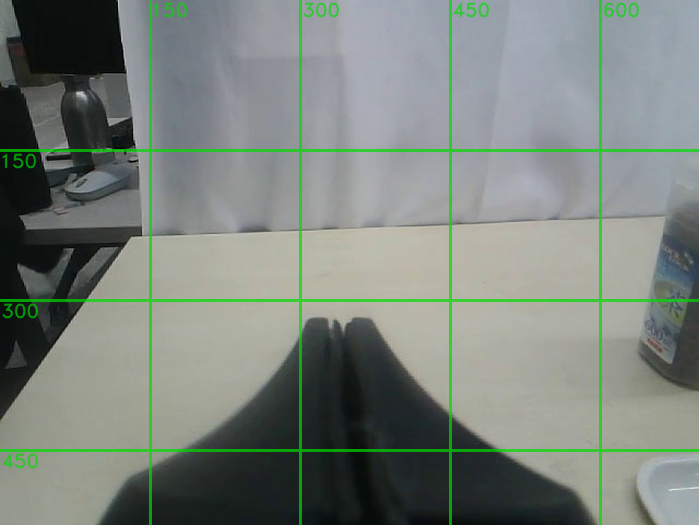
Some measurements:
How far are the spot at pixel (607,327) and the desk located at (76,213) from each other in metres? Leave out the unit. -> 0.772
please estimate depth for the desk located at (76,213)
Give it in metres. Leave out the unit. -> 0.863
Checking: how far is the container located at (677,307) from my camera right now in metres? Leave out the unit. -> 0.408
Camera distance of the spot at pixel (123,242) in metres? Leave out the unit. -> 0.823
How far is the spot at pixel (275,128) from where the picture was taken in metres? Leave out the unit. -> 0.651
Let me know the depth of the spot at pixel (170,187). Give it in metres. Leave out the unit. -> 0.683
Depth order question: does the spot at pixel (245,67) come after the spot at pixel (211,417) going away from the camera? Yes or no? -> yes
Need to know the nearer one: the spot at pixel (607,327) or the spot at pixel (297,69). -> spot at pixel (607,327)
